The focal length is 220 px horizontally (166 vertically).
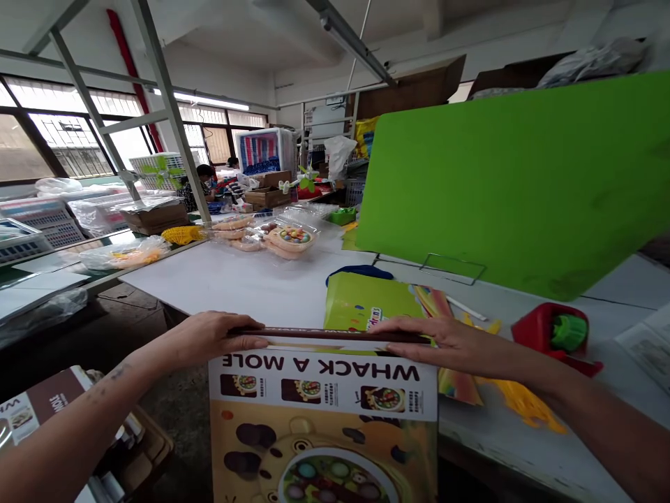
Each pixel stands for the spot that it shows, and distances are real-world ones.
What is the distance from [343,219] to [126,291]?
1.909 metres

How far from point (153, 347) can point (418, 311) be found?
2.014 feet

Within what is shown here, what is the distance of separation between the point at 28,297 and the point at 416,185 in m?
1.340

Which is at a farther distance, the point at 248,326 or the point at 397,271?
the point at 397,271

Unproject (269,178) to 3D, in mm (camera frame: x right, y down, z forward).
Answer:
(-548, -838, 1781)

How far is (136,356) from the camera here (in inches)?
7.03

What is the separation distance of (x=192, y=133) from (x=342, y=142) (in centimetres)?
488.7

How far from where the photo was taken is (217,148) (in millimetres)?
4601

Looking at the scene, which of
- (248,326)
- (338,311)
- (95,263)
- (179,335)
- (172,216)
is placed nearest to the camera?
(179,335)

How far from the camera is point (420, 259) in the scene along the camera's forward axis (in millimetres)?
918

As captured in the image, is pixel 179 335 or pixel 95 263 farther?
pixel 95 263

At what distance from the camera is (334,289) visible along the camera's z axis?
699 mm

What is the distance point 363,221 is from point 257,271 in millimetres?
474

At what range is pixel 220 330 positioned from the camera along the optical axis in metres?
0.236

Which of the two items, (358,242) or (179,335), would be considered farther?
(358,242)

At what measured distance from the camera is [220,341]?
0.229 m

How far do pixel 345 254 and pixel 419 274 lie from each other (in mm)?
278

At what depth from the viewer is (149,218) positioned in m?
1.037

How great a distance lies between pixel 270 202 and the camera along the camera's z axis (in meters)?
1.520

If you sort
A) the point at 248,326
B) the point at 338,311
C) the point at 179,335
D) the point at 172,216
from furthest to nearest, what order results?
the point at 172,216
the point at 338,311
the point at 248,326
the point at 179,335

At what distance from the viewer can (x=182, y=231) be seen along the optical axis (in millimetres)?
968

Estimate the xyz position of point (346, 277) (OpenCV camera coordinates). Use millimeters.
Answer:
(30, 110, 743)

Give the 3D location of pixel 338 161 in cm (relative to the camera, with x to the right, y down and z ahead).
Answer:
(1.8, -123.1, 232.1)
